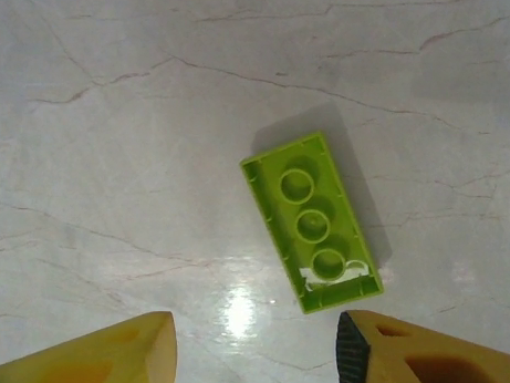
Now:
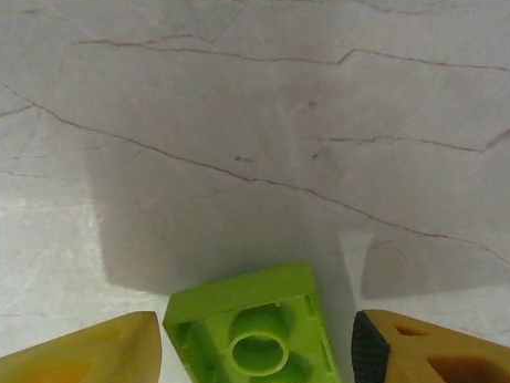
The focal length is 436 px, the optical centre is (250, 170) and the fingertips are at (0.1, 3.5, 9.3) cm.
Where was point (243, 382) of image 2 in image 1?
[289, 210]
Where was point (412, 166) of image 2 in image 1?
[377, 67]
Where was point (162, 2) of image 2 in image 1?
out of view
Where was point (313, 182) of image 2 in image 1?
[321, 83]
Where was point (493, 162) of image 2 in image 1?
[426, 58]
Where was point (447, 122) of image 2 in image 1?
[392, 38]
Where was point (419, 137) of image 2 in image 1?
[377, 49]
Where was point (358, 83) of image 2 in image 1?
[337, 22]
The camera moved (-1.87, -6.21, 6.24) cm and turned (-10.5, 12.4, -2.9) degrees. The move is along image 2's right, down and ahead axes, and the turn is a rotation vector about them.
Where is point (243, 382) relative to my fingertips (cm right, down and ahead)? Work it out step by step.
In image 1: (289, 210)
Lens distortion: small
With the camera's turn undone = (289, 210) rotated by (10.5, -12.4, 2.9) degrees = (194, 129)
Shift in y = 129 - 382 = -253 px
Pixels from centre = 129 - 170 = -41 px
Depth = (focal length * move down - pixels from centre * move ahead) / shift = (436 * (-6.21) - (-41) * 6.24) / (-253) = (-2707.56 - (-255.84)) / (-253) = -2451.72 / (-253) = 9.7 cm
Right of the camera = (x - centre x) * depth / focal length = (243 - 250) * 9.7 / 436 = -0.2 cm
Down from the camera = (y - centre y) * depth / focal length = (382 - 170) * 9.7 / 436 = 4.7 cm
From the fingertips = (right, down, depth) - fingertips = (-0.2, 4.7, 9.7) - (0.1, 3.5, 9.3) = (-0.3, 1.2, 0.4) cm
Between the fingers? maybe
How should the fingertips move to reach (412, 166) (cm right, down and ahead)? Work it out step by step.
In image 1: (377, 67)
Lens distortion: small
With the camera's turn undone = (377, 67) rotated by (10.5, -12.4, 2.9) degrees = (291, -12)
Shift in y = -12 - 166 = -178 px
Pixels from centre = -12 - 170 = -182 px
Depth = (focal length * move down - pixels from centre * move ahead) / shift = (436 * (-6.21) - (-182) * 6.24) / (-178) = (-2707.56 - (-1135.68)) / (-178) = -1571.88 / (-178) = 8.8 cm
Right of the camera = (x - centre x) * depth / focal length = (412 - 250) * 8.8 / 436 = 3.3 cm
Down from the camera = (y - centre y) * depth / focal length = (166 - 170) * 8.8 / 436 = -0.1 cm
From the fingertips = (right, down, depth) - fingertips = (3.3, -0.1, 8.8) - (0.1, 3.5, 9.3) = (3.2, -3.6, -0.5) cm
Between the fingers? no
